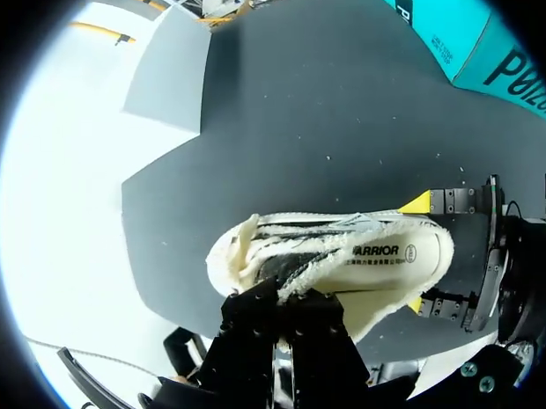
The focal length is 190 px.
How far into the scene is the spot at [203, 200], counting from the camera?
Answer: Approx. 10.1 inches
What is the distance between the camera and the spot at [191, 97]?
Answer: Approx. 9.9 inches
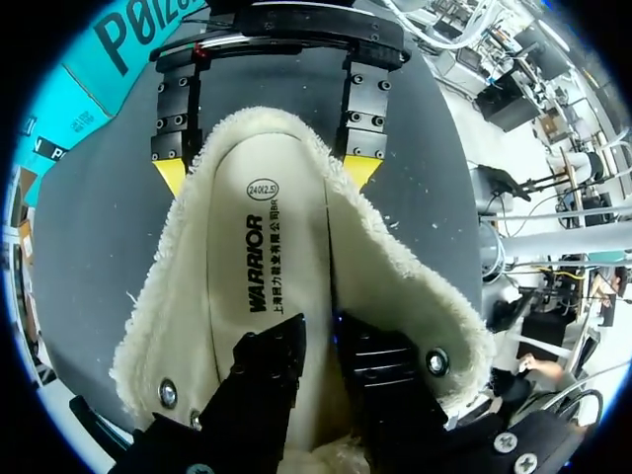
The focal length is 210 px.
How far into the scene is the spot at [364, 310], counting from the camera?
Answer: Approx. 3.6 inches
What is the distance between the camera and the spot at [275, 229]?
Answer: Approx. 4.0 inches
